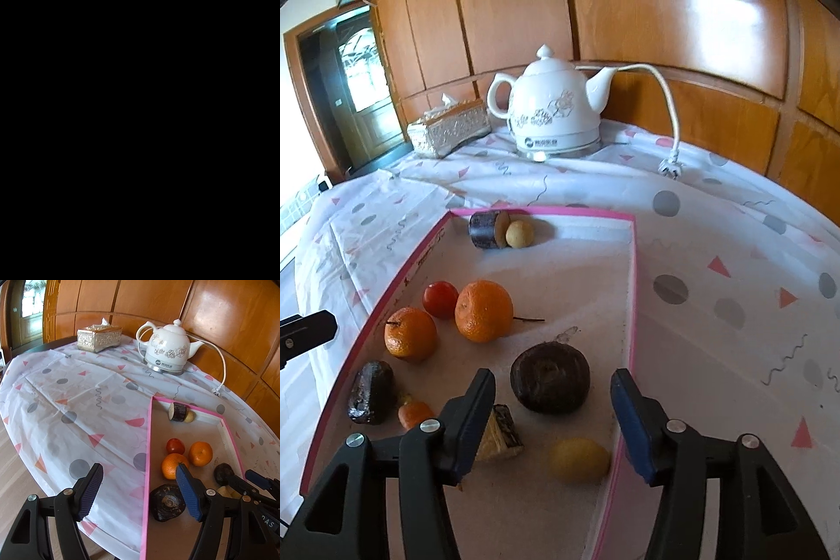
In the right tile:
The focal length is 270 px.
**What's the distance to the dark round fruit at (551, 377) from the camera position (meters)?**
0.134 m, roughly.

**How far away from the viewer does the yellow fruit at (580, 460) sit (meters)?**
0.110 m.

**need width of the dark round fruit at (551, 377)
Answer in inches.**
Best guess: 1.7 in.

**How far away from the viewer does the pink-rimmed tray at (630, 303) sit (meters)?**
About 0.166 m from the camera.

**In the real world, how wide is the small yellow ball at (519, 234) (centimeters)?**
I'd say 2.5 cm.

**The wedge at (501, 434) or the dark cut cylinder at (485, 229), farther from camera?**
That's the dark cut cylinder.

